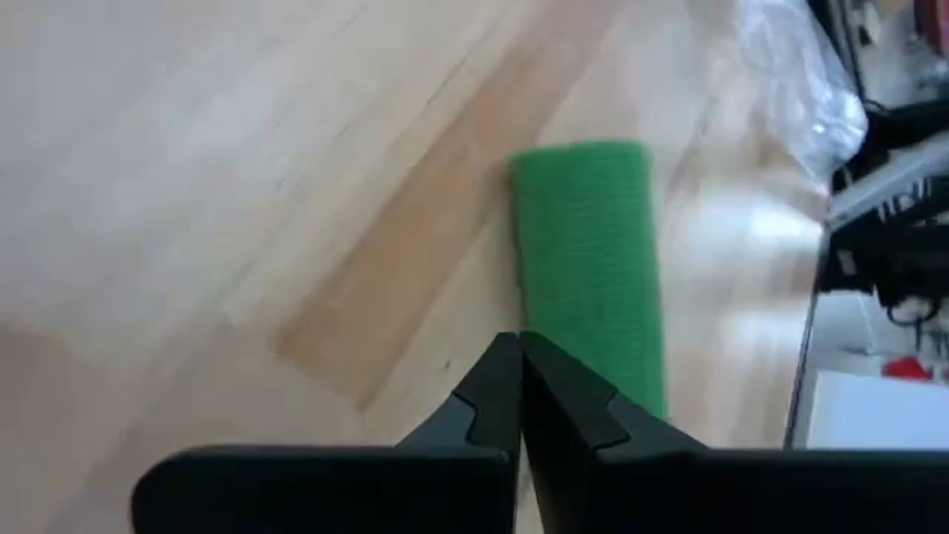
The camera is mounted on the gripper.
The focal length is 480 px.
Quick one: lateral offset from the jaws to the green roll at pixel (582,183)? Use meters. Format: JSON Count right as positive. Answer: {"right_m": 0.022}
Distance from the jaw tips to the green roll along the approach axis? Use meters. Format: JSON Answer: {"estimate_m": 0.054}
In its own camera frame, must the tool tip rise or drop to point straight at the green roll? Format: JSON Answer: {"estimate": "up"}
